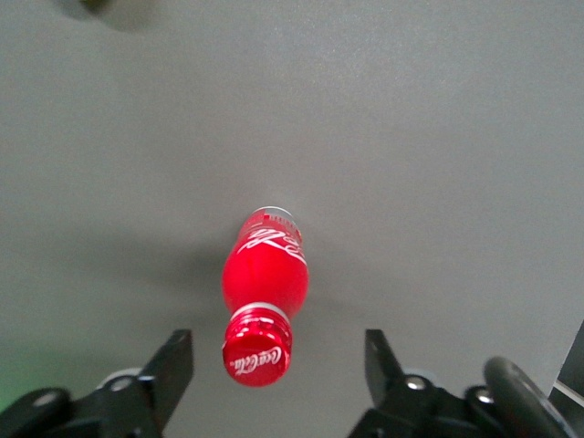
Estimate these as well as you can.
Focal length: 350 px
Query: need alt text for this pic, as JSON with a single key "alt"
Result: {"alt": "A red Coca-Cola bottle on a plain grey surface, seen between two black gripper fingers"}
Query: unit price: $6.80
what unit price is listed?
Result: $6.80
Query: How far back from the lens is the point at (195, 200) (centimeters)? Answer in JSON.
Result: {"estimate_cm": 30.0}
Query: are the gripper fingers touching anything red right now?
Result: No, they're not.
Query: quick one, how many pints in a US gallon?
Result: 8 pints
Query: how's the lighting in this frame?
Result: It's fairly dim and soft, with blurry shadows on the grey surface.
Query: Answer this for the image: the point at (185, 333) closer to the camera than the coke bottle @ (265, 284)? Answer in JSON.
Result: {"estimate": true}
